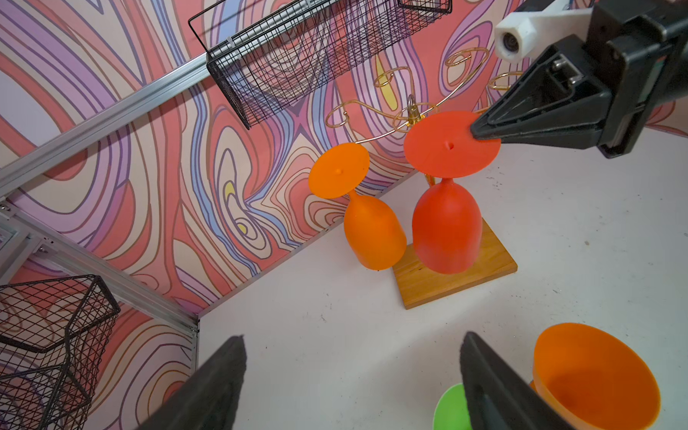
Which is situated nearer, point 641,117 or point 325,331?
point 641,117

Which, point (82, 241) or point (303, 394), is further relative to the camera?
point (82, 241)

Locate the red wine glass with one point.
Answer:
[446, 234]

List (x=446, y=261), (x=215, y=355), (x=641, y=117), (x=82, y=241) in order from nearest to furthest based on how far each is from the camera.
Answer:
(x=215, y=355) → (x=641, y=117) → (x=446, y=261) → (x=82, y=241)

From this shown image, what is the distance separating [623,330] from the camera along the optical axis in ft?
1.217

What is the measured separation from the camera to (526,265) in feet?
1.551

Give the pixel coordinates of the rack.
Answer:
(460, 280)

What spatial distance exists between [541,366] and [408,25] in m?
0.620

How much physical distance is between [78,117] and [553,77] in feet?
2.146

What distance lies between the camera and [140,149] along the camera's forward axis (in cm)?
48.6

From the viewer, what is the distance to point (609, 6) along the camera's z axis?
0.154 metres

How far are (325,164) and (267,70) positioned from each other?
320mm

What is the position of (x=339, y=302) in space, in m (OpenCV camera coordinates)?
(-0.011, 0.178, 0.570)

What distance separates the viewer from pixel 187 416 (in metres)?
0.066

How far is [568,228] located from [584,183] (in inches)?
4.71

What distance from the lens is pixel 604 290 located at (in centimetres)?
40.6

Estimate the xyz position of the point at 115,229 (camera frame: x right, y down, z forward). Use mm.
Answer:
(-476, 28, 537)

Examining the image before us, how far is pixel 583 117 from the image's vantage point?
0.172m

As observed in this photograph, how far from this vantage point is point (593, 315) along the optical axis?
393 mm
